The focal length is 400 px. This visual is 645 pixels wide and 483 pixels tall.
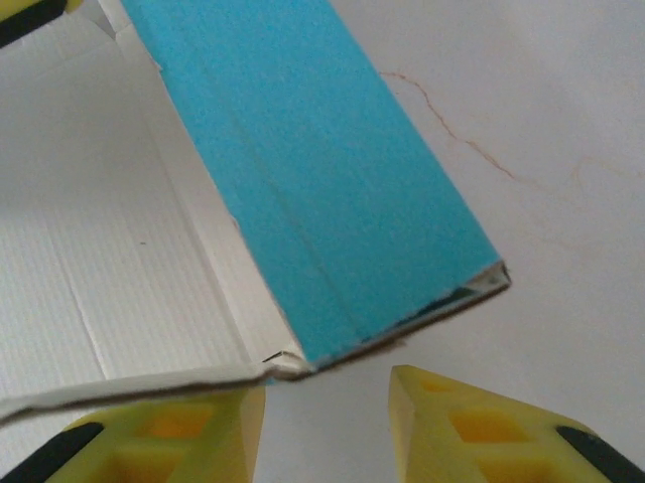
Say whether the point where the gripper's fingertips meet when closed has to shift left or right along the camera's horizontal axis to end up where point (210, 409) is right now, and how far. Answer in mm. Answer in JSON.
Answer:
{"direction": "left", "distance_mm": 21}

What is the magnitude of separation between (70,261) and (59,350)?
0.138ft

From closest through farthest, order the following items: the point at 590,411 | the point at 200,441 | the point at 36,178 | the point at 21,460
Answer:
the point at 200,441
the point at 590,411
the point at 21,460
the point at 36,178

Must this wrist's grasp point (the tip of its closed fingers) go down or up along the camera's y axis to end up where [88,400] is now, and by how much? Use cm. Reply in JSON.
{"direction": "down", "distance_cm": 3.7}

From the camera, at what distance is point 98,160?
0.651 feet

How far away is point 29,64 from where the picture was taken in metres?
0.217

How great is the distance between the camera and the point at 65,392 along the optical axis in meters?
0.177

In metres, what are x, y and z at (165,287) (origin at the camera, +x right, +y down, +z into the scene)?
(-0.071, 0.021, 0.181)

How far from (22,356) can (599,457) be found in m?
0.223

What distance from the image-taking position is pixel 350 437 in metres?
0.158

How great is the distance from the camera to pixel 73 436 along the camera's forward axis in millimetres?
61

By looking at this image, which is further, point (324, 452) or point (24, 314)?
point (24, 314)

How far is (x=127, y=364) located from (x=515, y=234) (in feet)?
0.584

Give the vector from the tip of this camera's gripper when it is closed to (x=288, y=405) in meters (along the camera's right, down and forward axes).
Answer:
(-0.015, 0.034, 0.070)

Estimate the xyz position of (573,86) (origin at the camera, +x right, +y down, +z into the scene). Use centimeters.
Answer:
(11.1, -6.8, 17.1)

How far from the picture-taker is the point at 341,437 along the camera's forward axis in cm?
15.9

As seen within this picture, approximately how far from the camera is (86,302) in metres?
0.185

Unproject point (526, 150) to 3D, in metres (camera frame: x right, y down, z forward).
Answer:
(0.089, -0.039, 0.169)

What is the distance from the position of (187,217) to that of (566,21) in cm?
19.5

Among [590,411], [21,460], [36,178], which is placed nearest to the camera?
[590,411]

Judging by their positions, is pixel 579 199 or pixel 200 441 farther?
pixel 579 199

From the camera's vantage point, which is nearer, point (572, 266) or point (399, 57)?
point (572, 266)

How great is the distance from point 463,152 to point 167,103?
0.477 feet

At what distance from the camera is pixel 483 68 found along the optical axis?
0.178m

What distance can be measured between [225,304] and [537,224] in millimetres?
137

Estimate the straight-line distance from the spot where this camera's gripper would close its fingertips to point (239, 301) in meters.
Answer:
0.089

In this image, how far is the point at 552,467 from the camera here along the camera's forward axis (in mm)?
56
